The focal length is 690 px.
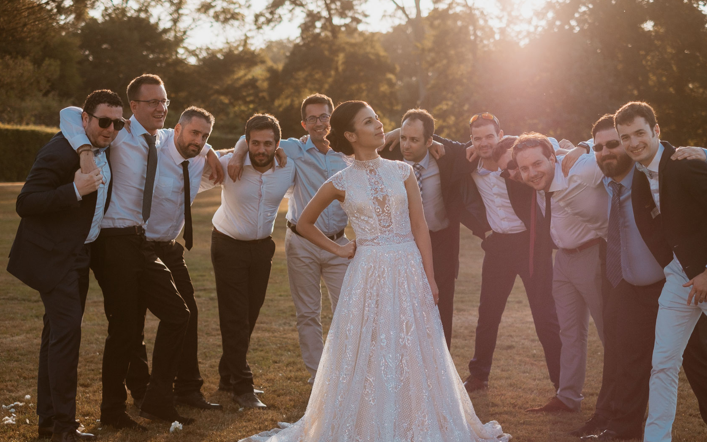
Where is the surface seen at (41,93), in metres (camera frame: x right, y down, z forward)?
(-16.84, -6.89, 37.01)

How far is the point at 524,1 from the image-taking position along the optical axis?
31709 millimetres

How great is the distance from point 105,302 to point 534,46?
2652 centimetres

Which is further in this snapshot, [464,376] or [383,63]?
[383,63]

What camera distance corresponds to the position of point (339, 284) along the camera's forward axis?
21.6 feet

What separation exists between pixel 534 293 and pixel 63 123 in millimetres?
4253

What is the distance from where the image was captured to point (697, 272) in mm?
4227

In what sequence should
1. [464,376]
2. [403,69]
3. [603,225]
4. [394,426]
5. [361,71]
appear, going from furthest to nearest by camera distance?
[403,69]
[361,71]
[464,376]
[603,225]
[394,426]

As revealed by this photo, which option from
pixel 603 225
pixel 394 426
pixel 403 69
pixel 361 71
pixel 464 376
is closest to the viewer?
pixel 394 426

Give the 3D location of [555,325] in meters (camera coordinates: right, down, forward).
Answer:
(1.87, 0.97, 6.37)

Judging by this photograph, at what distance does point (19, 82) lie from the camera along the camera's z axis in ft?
106

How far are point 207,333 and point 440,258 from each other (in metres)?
3.78

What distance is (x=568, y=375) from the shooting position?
595 cm

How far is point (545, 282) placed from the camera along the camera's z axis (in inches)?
250

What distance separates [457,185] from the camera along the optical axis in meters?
6.53

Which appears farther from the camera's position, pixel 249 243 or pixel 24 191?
pixel 249 243

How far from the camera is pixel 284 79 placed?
121ft

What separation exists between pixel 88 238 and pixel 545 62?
25.7 meters

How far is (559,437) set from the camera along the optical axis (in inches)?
206

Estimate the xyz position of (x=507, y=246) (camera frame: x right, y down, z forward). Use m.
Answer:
(1.46, 0.24, 6.53)

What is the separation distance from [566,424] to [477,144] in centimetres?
257

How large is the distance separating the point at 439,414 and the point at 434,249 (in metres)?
2.22

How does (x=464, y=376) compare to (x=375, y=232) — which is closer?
(x=375, y=232)
